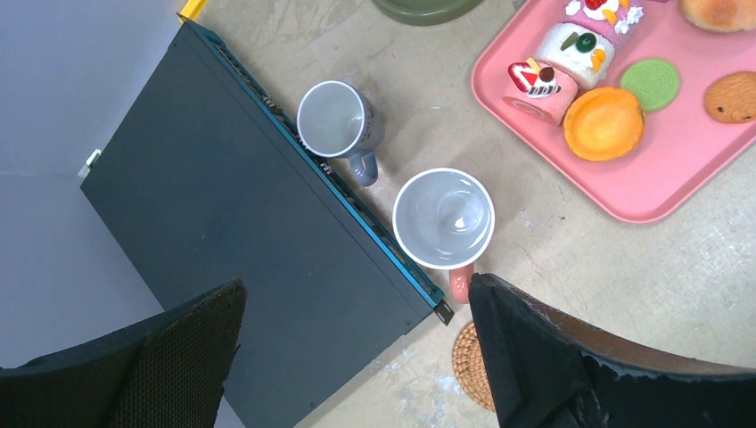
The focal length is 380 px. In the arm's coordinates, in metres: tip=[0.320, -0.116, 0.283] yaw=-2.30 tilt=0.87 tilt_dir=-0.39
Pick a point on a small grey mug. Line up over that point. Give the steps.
Small grey mug: pixel (342, 131)
Where the gripper would land: (453, 243)
Error right in the image: about -0.104 m
Error up in the image: about 0.100 m
Image right, in the arm's axes = (cos(yaw), sin(yaw)) = (cos(-2.30), sin(-2.30)) = (-0.666, -0.746)
Image up, in the arm's axes = (-sin(yaw), cos(yaw)) = (0.746, -0.666)
Move = error right * image right + error up * image up = -0.104 * (-0.666, -0.746) + 0.100 * (0.746, -0.666) = (0.144, 0.011) m
Goal = tip + move = (0.320, -0.116) + (0.144, 0.011) = (0.464, -0.105) m
Distance to move = sqrt(0.144^2 + 0.011^2) = 0.144 m
Lined up already (within 0.02 m)? 0.144 >= 0.02, so no
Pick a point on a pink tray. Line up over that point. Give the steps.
Pink tray: pixel (638, 185)
Where the gripper would land: (453, 243)
Error right in the image: about 0.152 m
Error up in the image: about 0.051 m
Image right, in the arm's axes = (cos(yaw), sin(yaw)) = (cos(-2.30), sin(-2.30)) = (-0.666, -0.746)
Image up, in the arm's axes = (-sin(yaw), cos(yaw)) = (0.746, -0.666)
Move = error right * image right + error up * image up = 0.152 * (-0.666, -0.746) + 0.051 * (0.746, -0.666) = (-0.063, -0.147) m
Goal = tip + move = (0.320, -0.116) + (-0.063, -0.147) = (0.257, -0.263) m
Distance to move = sqrt((-0.063)^2 + (-0.147)^2) = 0.160 m
Lined up already (within 0.02 m)? 0.160 >= 0.02, so no
